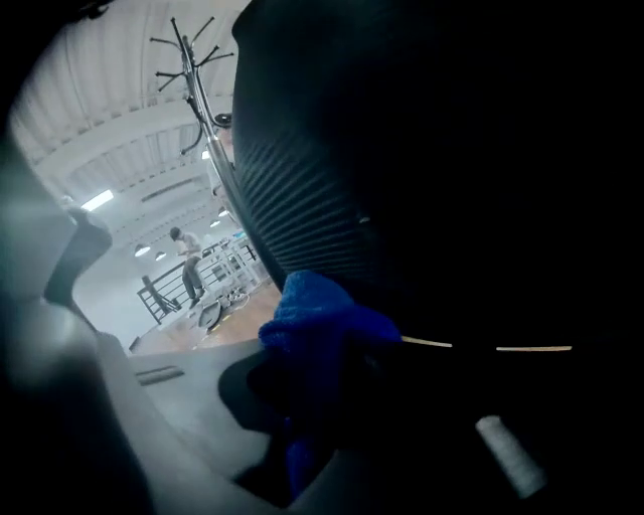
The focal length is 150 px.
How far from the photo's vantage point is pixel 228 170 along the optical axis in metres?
0.356

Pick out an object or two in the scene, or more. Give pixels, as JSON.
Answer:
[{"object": "blue cloth", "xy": [322, 323]}]

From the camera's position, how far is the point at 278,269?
43.0 centimetres

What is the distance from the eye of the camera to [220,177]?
1.169 ft

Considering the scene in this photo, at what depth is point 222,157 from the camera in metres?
0.344
